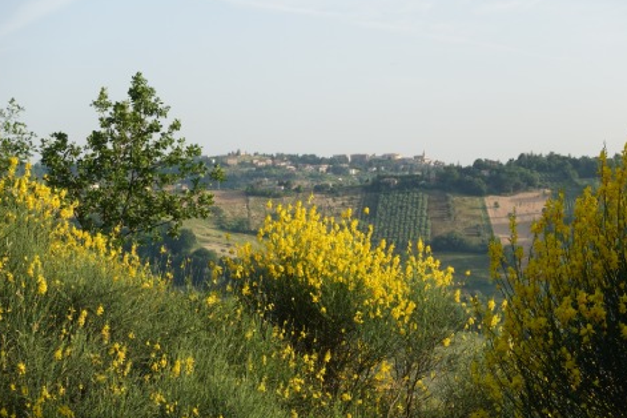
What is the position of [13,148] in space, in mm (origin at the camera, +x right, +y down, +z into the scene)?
(-7587, -1533, 19559)

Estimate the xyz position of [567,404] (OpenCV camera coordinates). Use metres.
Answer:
(1.47, 1.13, 4.42)

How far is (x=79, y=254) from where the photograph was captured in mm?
8152

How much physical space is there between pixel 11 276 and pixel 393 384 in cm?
684

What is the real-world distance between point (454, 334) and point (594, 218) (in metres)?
7.81

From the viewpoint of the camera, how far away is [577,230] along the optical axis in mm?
4624

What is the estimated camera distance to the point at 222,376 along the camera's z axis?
21.5 ft

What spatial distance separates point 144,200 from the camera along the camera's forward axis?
639 inches

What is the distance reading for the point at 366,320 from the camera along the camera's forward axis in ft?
35.3

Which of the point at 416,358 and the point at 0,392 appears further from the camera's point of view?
the point at 416,358

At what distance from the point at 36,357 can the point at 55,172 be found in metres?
10.9

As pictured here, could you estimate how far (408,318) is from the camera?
1082 cm

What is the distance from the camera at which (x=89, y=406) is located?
18.9 feet

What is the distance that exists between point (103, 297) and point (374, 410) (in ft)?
14.1

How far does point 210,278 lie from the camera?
10.6 meters

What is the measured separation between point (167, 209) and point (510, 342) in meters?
12.1

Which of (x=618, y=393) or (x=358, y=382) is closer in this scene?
(x=618, y=393)

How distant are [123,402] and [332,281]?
214 inches

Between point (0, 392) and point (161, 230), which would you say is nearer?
point (0, 392)

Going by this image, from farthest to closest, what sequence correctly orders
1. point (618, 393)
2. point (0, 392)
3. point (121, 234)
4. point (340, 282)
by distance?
point (121, 234), point (340, 282), point (0, 392), point (618, 393)

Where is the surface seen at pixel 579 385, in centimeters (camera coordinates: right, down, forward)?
(152, 101, 437)

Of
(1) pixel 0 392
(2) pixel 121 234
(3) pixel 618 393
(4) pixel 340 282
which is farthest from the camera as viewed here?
(2) pixel 121 234

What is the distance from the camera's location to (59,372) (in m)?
6.09
